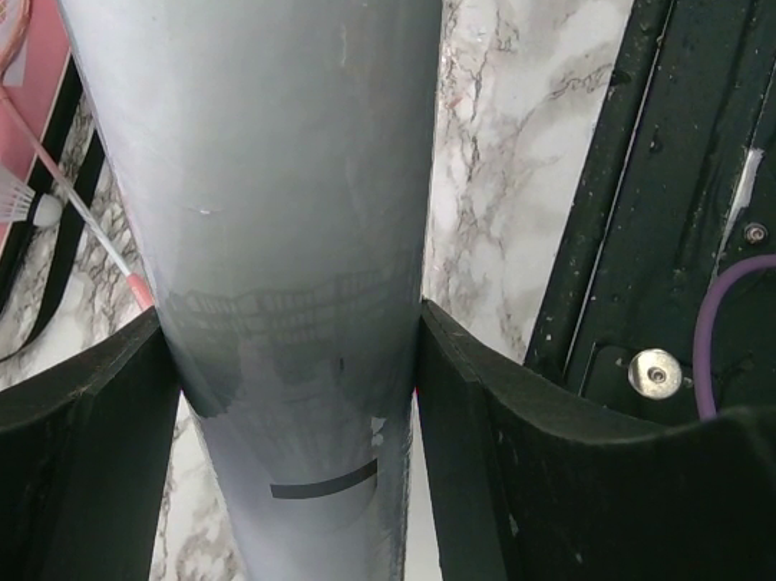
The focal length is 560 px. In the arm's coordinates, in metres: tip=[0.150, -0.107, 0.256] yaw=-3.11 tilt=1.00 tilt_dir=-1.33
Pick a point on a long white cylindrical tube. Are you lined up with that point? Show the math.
Long white cylindrical tube: pixel (256, 32)
Going straight down, the gripper lands at: (301, 314)
Error right in the image ≈ 0.022 m, after correcting for the viewing angle (in raw pixels, the point is left of the landing spot)
Error up in the image ≈ 0.039 m
Image right, in the arm's axes = (cos(yaw), sin(yaw)) = (cos(-3.11), sin(-3.11)) = (-1.000, -0.032)
Image up, in the arm's axes = (-sin(yaw), cos(yaw)) = (0.032, -1.000)
Move = error right × image right + error up × image up = 0.022 × (-1.000, -0.032) + 0.039 × (0.032, -1.000) = (-0.021, -0.040) m
New position = tip + move = (0.150, -0.107) + (-0.021, -0.040) = (0.129, -0.147) m
Distance to move = √((-0.021)² + (-0.040)²) = 0.045 m
Lined up (within 0.02 m)? 0.045 ≥ 0.02, so no
